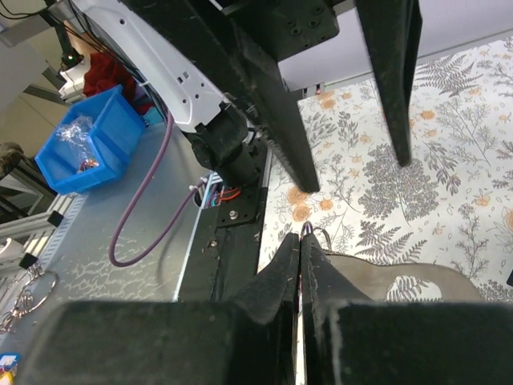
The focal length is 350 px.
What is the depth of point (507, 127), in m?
0.477
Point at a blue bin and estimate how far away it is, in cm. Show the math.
Location: (119, 124)
Endpoints: (42, 170), (141, 118)
Size in pixels = sqrt((141 - 42)**2 + (170 - 118)**2) = 112 px
Physical size ~ 24.8 cm
Depth = focal length * physical size / size in pixels = 350 * 24.8 / 112 = 77.5 cm
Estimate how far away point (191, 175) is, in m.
0.679
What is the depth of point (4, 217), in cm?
209.7
